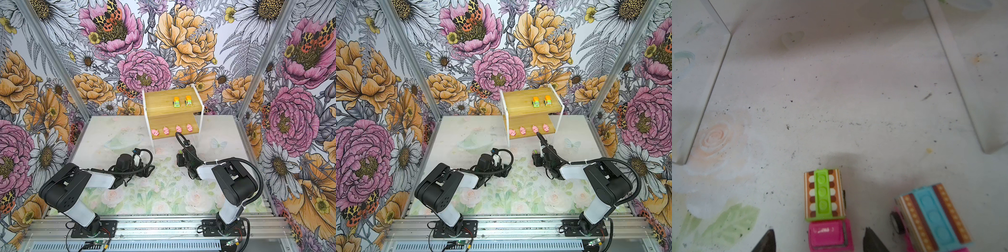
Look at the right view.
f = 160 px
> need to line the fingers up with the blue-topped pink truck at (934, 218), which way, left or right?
right
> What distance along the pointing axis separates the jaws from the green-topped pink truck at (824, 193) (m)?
around 0.015 metres
